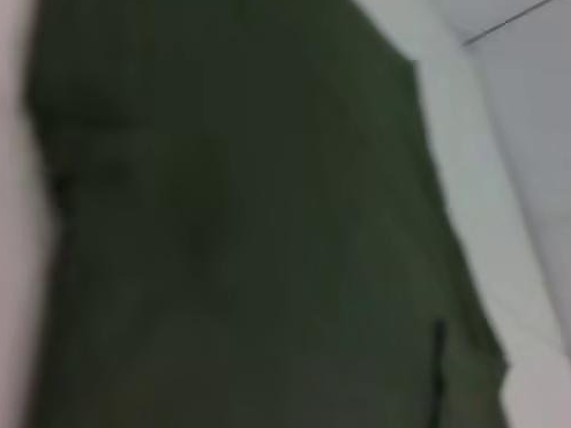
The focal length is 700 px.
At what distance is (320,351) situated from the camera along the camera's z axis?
1.387 ft

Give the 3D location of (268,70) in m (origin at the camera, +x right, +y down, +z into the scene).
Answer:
(-0.013, -0.109, 0.534)

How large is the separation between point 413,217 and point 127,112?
14.23 inches

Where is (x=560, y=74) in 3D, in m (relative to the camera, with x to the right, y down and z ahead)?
(0.412, -0.210, 1.052)

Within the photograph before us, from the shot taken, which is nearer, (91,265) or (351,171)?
(91,265)

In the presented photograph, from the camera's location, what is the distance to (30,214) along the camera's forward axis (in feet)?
0.939

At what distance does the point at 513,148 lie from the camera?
1054 millimetres

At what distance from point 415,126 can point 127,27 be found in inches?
18.74

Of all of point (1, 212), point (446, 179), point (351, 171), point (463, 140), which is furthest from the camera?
point (463, 140)

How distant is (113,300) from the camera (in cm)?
29.7

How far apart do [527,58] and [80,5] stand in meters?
0.883

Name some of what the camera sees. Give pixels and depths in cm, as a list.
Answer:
- shirt [246, 237]: 40.8 cm

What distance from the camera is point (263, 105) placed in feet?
1.644

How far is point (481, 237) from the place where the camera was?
2.727ft

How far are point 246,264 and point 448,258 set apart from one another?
1.107 feet

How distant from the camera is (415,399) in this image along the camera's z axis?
0.502 m

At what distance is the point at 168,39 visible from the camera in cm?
43.1

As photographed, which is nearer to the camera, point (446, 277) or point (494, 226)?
point (446, 277)
